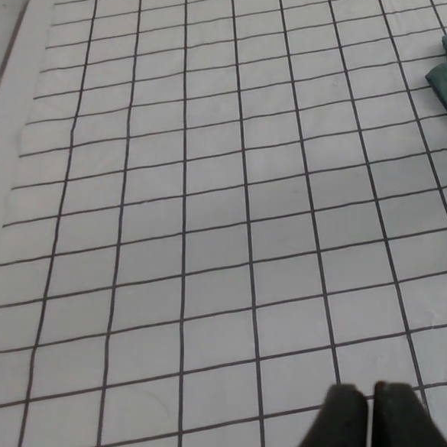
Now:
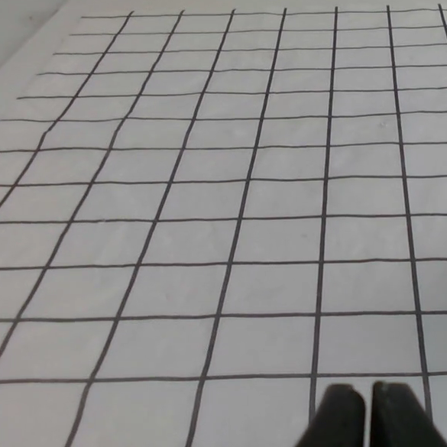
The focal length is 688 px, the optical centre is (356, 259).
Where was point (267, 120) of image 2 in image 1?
[244, 92]
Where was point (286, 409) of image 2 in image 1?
[312, 318]
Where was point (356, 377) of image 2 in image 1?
[352, 291]
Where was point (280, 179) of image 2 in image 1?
[267, 146]
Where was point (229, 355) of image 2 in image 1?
[266, 289]
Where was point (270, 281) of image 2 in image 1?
[280, 231]
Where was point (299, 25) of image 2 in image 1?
out of view
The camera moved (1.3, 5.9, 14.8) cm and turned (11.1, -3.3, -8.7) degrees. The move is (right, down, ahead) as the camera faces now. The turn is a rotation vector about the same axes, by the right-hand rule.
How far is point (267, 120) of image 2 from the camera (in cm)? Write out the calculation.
In image 1: (244, 92)
Lens distortion: small
Without the rotation = (244, 92) rotated by (-11.1, 3.3, 8.7) degrees = (303, 217)
Shift in y = 217 - 120 = 97 px
Pixels from centre = 217 - 259 = -42 px
Depth = (focal length * move down - pixels from centre * move ahead) / shift = (688 * 5.9 - (-42) * 14.8) / 97 = (4059.2 - (-621.6)) / 97 = 4680.8 / 97 = 48.3 cm
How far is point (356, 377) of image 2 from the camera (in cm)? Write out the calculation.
In image 1: (352, 291)
Lens distortion: small
Without the rotation = (352, 291) rotated by (-11.1, 3.3, 8.7) degrees = (377, 429)
Shift in y = 429 - 377 = 52 px
Pixels from centre = 429 - 259 = 170 px
Depth = (focal length * move down - pixels from centre * move ahead) / shift = (688 * 5.9 - 170 * 14.8) / 52 = (4059.2 - 2516) / 52 = 1543.2 / 52 = 29.7 cm
